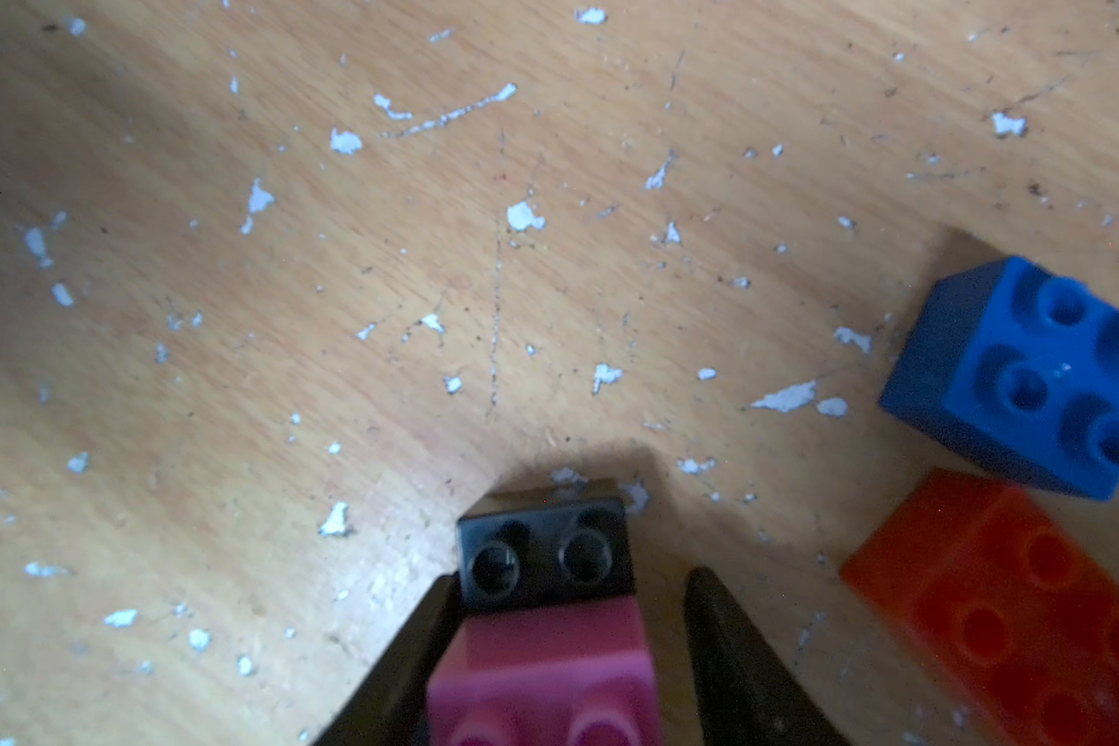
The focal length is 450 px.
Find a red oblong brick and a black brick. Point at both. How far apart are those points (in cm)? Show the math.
Red oblong brick: at (1036, 603), depth ~ 7.7 cm
Black brick: at (544, 553), depth ~ 8.1 cm
Offset across the image ~ 8.5 cm
Depth offset = 8.1 - 7.7 = 0.4 cm
Straight-line distance = sqrt(offset across the image**2 + depth offset**2) = sqrt(8.5**2 + 0.4**2) = 8.5 cm
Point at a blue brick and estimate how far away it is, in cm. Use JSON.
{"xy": [1036, 372], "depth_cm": 7.7}
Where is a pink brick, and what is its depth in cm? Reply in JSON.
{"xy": [544, 667], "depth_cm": 6.3}
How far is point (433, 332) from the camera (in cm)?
10.7
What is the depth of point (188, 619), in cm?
10.2
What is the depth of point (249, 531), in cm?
10.3
